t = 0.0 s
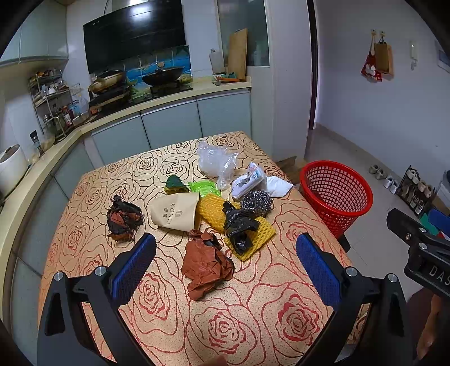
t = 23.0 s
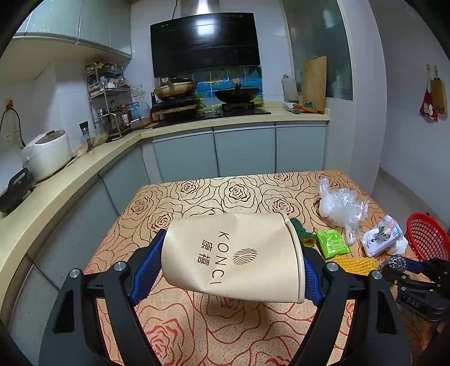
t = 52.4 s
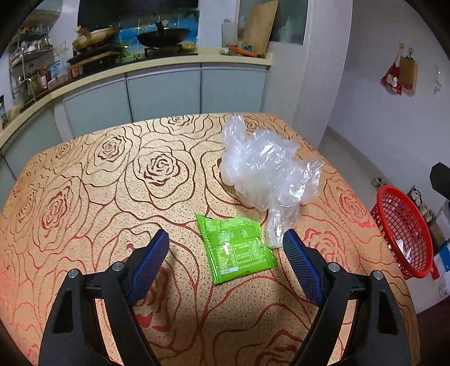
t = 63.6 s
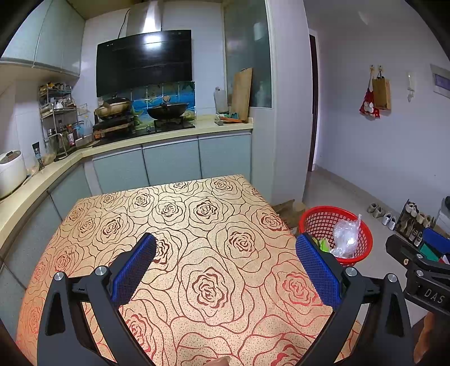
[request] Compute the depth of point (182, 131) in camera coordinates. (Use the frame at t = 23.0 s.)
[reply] Around 0.919 m.
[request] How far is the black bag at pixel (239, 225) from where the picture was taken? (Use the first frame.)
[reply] I'd estimate 0.241 m.
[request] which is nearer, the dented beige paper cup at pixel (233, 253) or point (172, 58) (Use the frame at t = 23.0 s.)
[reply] The dented beige paper cup at pixel (233, 253), by the look of it.
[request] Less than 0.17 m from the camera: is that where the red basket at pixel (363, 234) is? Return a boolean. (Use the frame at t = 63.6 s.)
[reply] False
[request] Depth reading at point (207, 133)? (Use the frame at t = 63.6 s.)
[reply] I'd estimate 1.071 m.
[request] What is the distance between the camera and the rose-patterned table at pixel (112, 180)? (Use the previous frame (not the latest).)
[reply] Approximately 0.189 m.
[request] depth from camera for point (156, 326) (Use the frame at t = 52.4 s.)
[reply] That's 0.090 m.
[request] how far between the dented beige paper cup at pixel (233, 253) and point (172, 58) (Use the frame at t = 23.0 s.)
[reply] They're about 1.450 m apart.
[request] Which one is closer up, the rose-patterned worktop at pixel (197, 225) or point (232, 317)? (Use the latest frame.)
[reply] It looks like point (232, 317) is nearer.
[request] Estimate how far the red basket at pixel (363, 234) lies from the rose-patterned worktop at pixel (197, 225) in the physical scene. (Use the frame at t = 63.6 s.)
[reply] Somewhere around 0.432 m.
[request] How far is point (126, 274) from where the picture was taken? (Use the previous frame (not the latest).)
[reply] Approximately 0.066 m.
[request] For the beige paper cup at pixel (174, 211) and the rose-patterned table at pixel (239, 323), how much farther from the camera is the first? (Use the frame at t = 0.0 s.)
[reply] The beige paper cup at pixel (174, 211) is 0.122 m farther back.
